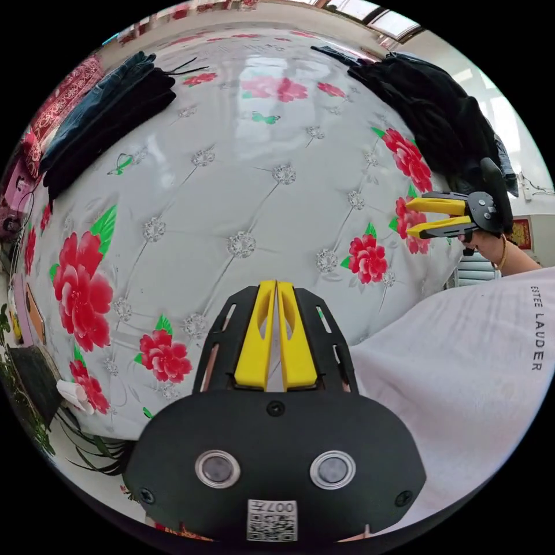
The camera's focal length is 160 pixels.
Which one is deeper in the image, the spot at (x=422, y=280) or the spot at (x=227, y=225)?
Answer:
spot at (x=422, y=280)
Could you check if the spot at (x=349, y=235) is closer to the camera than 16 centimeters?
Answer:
no
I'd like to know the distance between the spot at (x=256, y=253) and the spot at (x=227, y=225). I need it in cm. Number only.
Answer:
5.9
